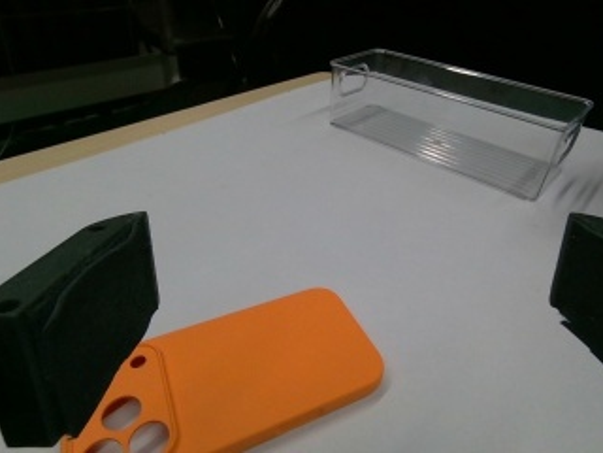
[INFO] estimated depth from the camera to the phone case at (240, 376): 20.9 cm
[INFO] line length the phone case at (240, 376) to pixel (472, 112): 30.8 cm
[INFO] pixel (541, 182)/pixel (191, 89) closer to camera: pixel (541, 182)
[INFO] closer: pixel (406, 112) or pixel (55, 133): pixel (406, 112)
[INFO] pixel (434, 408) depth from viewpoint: 20.6 cm
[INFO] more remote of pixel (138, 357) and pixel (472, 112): pixel (472, 112)
